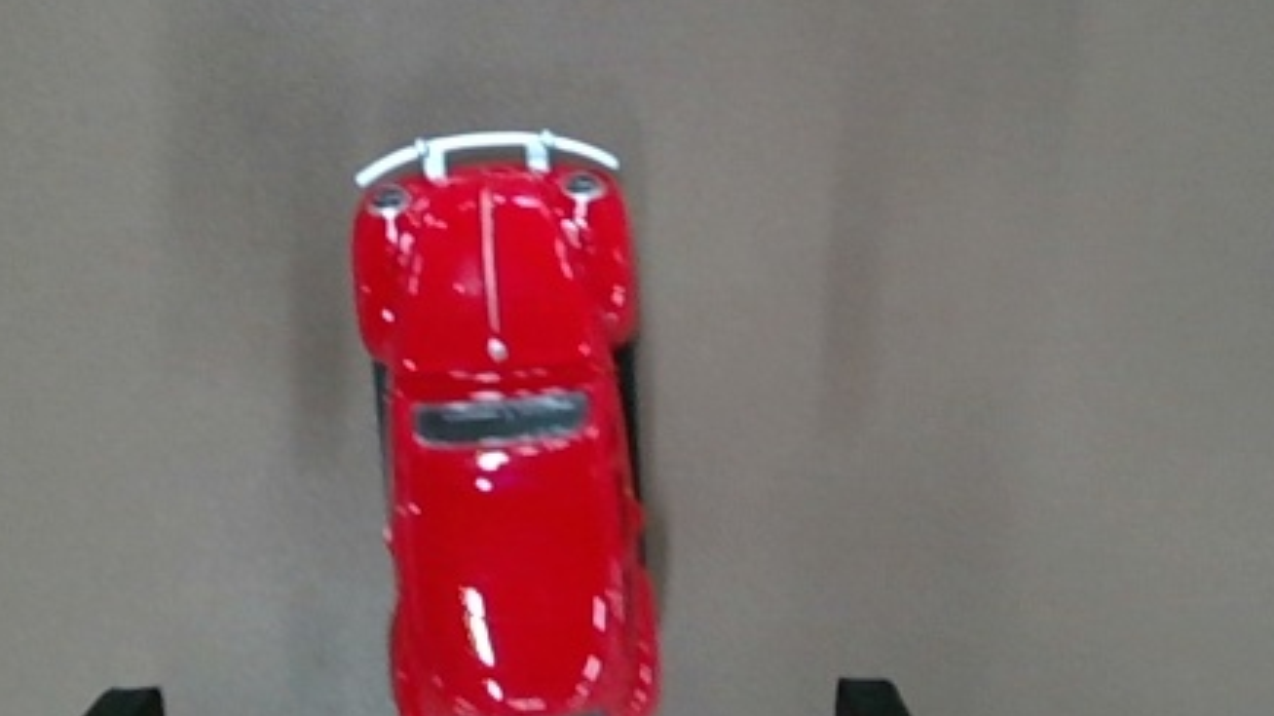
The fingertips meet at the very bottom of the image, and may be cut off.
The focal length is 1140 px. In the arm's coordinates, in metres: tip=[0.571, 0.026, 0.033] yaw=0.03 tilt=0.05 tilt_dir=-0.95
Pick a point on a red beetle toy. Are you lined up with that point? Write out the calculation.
Red beetle toy: pixel (504, 501)
Where the gripper would land: (510, 670)
Gap right in the picture ≈ 0.000 m
Gap up in the picture ≈ 0.028 m
Picture right, in the arm's axes = (cos(yaw), sin(yaw)) = (cos(0.03), sin(0.03)) = (1.000, 0.030)
Picture up, in the arm's axes = (-sin(yaw), cos(yaw)) = (-0.030, 1.000)
Move = gap right × picture right + gap up × picture up = 0.000 × (1.000, 0.030) + 0.028 × (-0.030, 1.000) = (-0.001, 0.028) m
Target = tip + move = (0.571, 0.026) + (-0.001, 0.028) = (0.570, 0.054) m
Length of the move = √((-0.001)² + 0.028²) = 0.028 m
Lined up (within 0.02 m)? 0.028 ≥ 0.02, so no
